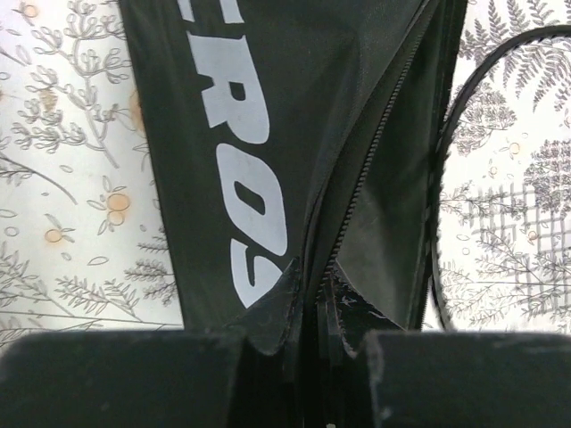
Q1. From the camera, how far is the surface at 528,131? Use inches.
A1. About 11.2 inches

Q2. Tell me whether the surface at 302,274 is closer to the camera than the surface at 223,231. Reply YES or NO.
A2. YES

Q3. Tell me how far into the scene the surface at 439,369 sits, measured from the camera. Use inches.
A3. About 1.2 inches

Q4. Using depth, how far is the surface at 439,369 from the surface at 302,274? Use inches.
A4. About 3.2 inches

